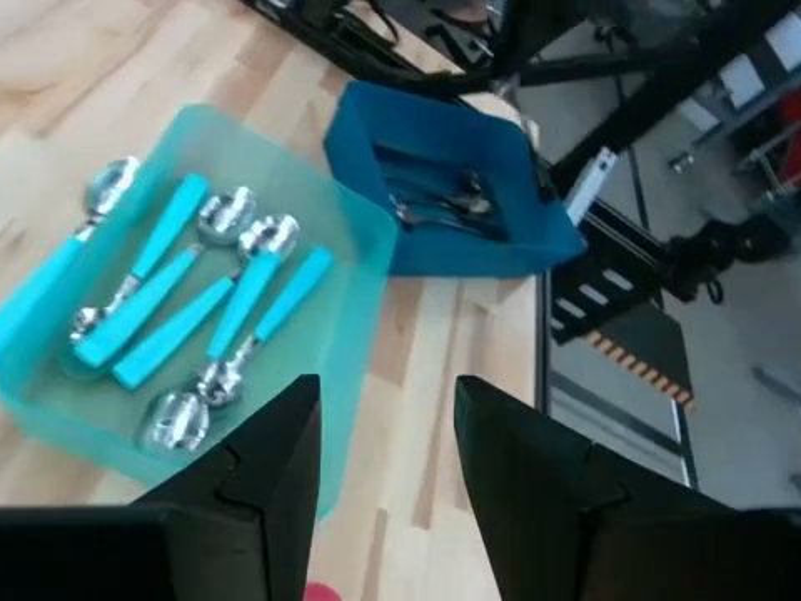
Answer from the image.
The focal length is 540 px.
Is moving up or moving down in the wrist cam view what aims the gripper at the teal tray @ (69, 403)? down
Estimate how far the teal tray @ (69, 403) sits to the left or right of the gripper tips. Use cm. left: 16.9
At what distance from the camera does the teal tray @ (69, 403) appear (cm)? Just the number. 31.5
